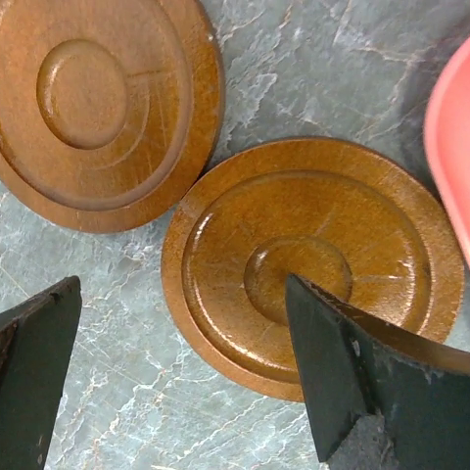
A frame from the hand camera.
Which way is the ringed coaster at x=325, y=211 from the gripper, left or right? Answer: right
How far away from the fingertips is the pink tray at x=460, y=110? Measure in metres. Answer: 0.109 metres
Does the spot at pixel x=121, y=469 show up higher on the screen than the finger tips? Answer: no
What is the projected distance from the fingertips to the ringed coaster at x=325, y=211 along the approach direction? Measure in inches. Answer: 0.5 inches
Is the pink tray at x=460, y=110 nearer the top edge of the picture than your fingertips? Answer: yes
